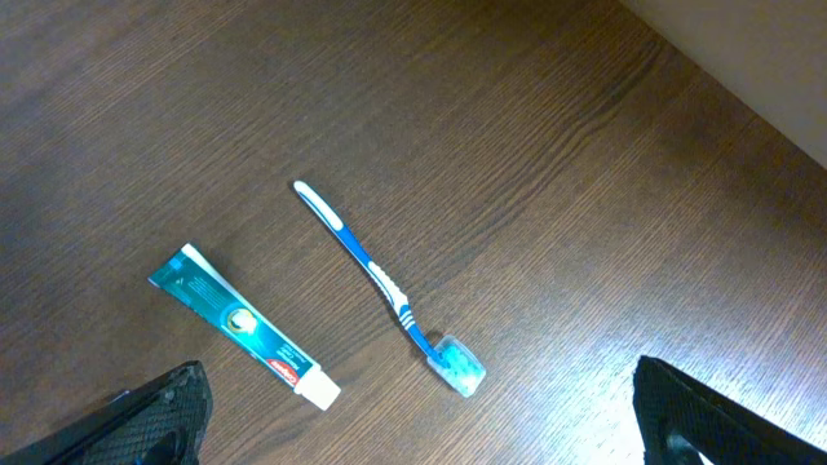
Sideways bump of the toothpaste at (188,277) with the gripper: leading edge is left or right, camera view? left
Sweeping your eyes across this photo in one direction, from which side, right or left, should you start so that the toothpaste at (188,277) is seen before the blue-and-white toothbrush at (455,363)? left
